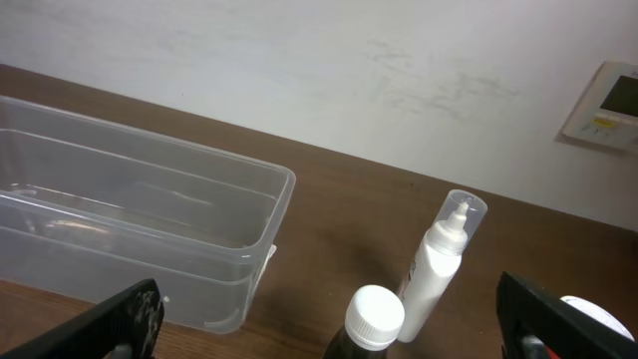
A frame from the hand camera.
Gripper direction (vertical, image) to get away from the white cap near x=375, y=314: up.
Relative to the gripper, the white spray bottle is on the right.
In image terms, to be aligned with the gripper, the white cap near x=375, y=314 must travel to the left.
